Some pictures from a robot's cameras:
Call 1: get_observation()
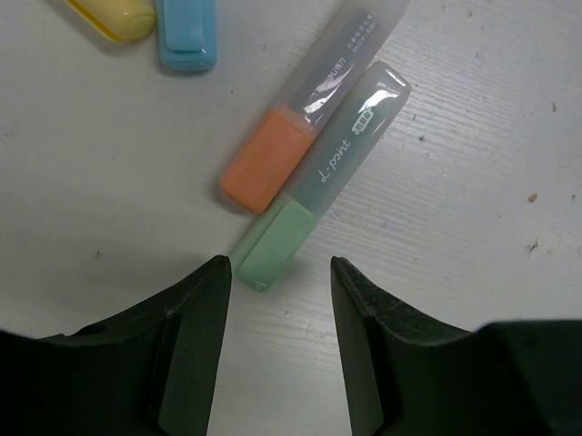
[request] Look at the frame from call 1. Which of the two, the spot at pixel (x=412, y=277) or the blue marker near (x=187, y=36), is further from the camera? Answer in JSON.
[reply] {"result": "spot at pixel (x=412, y=277)"}
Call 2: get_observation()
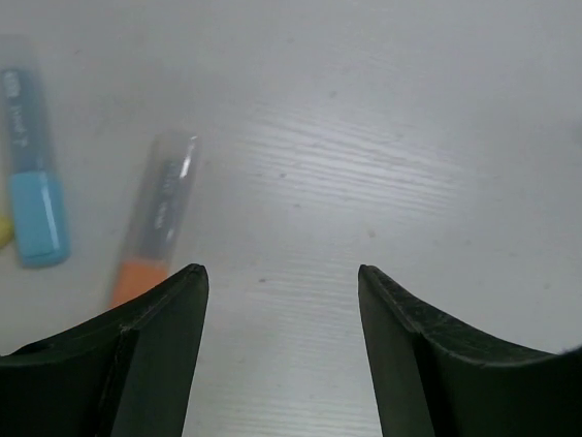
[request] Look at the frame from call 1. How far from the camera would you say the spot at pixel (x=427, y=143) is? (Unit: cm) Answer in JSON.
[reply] {"result_cm": 17.5}
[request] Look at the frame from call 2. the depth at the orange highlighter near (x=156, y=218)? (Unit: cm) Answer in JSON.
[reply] {"result_cm": 22.3}
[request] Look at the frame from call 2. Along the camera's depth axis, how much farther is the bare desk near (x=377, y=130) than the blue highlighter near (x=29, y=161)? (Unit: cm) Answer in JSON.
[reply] {"result_cm": 5.1}
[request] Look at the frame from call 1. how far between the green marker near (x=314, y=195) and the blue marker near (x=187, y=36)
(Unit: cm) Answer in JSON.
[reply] {"result_cm": 8.3}
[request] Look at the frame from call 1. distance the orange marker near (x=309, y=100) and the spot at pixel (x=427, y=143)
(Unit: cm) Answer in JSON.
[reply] {"result_cm": 6.5}
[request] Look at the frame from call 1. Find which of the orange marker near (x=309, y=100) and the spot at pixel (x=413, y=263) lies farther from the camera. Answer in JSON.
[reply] {"result": "spot at pixel (x=413, y=263)"}
